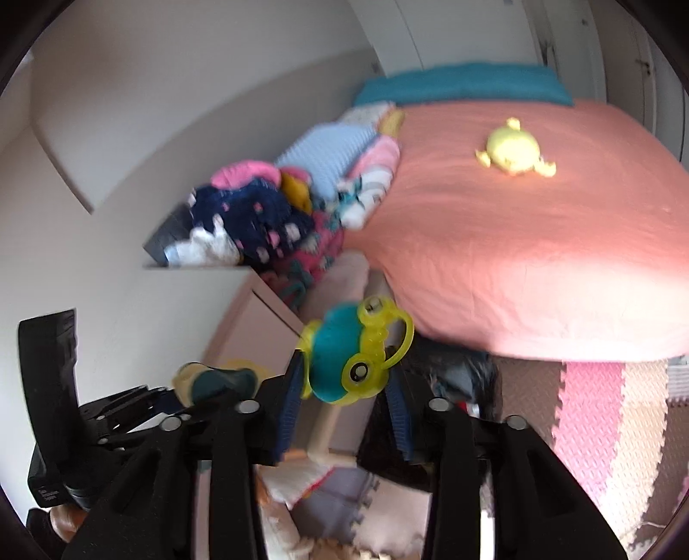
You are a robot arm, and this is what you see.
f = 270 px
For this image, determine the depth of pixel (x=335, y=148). I'd say 79.1 cm.
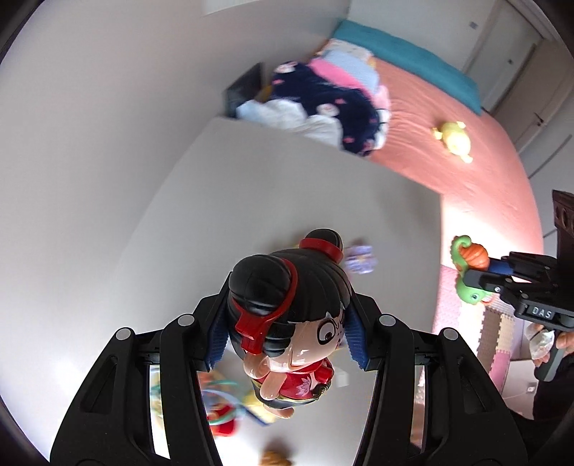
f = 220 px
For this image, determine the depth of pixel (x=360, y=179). I'd say 35.3 cm.
